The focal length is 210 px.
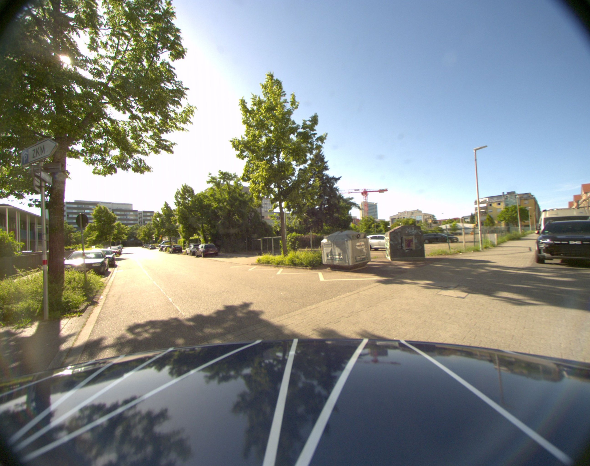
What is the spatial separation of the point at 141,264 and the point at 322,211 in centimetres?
3503

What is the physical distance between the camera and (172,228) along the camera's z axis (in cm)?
4178

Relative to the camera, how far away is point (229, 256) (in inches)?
883

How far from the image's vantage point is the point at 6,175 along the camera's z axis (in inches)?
247

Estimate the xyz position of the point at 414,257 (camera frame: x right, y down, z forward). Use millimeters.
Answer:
(5915, 1089, 10356)

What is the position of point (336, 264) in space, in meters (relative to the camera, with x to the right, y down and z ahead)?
(1.65, 1.17, 8.36)

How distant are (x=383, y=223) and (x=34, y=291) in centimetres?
6496

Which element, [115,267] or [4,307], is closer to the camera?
[4,307]

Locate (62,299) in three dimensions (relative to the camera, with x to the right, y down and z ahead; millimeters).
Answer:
(-5867, 1601, 5190)

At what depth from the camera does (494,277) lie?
674 cm

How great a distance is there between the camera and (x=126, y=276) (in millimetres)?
11627

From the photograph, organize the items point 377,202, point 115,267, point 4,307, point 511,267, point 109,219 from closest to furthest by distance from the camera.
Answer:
point 4,307 < point 511,267 < point 115,267 < point 109,219 < point 377,202

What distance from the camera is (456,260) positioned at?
34.8ft

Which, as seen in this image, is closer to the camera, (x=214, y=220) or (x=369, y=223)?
(x=214, y=220)

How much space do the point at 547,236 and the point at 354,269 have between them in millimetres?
7437

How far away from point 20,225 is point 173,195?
29.5 meters

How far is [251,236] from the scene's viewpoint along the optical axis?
31452 millimetres

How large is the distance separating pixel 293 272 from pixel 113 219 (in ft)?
120

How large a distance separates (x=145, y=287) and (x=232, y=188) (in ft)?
76.5

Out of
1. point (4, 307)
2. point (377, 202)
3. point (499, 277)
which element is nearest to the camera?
point (4, 307)

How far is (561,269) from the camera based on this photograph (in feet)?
24.5

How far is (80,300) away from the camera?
18.1 feet

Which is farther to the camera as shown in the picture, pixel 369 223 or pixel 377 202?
pixel 369 223
